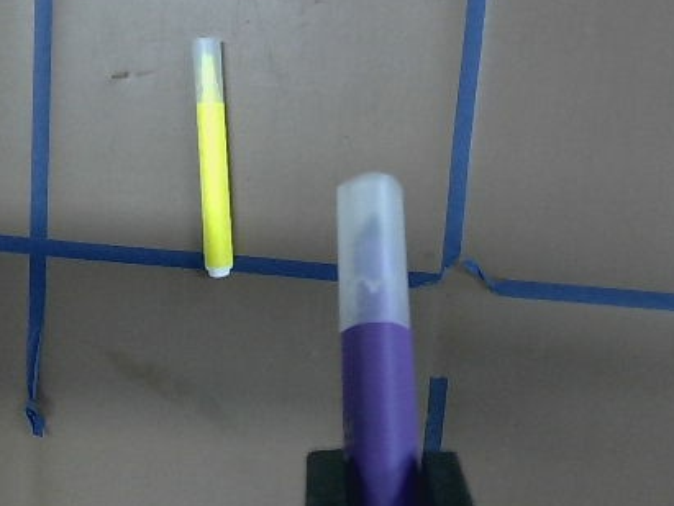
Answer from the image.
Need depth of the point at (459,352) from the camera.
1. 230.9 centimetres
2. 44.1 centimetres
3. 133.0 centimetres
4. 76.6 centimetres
2.
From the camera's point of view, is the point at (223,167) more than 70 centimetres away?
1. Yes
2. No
2.
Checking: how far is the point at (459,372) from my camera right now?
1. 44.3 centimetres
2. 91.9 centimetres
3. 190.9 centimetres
1.
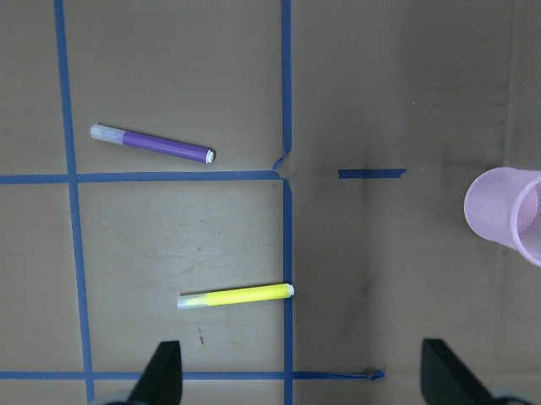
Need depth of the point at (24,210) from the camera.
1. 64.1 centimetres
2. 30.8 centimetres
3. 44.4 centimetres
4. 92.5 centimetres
3.
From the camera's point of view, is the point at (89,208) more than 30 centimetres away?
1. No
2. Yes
2.
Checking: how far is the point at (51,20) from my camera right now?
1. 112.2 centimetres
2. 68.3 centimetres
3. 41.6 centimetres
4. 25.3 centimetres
3.
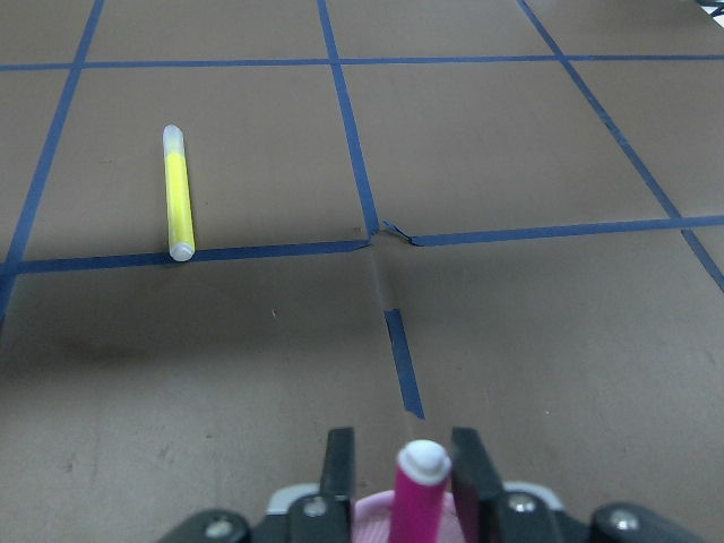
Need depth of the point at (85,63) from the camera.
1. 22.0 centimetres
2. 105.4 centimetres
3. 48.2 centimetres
3.
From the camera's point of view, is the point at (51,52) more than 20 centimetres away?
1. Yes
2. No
1.
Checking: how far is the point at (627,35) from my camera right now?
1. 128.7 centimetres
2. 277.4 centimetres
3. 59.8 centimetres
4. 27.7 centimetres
3.
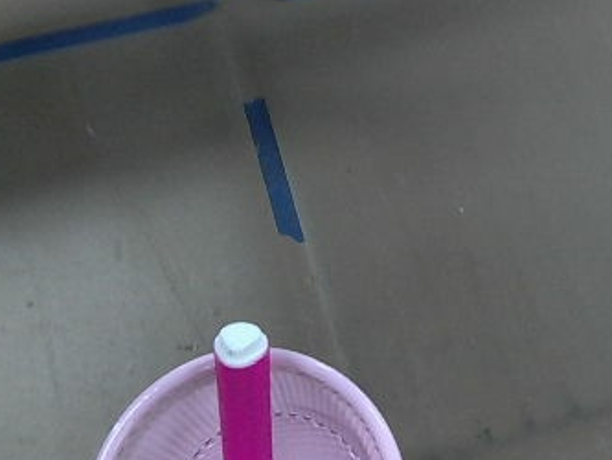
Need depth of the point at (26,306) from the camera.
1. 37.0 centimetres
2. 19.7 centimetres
1.
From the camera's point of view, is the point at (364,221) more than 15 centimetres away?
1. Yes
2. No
1.
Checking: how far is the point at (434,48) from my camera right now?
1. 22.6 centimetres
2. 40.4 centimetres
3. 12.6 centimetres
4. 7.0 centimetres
2.
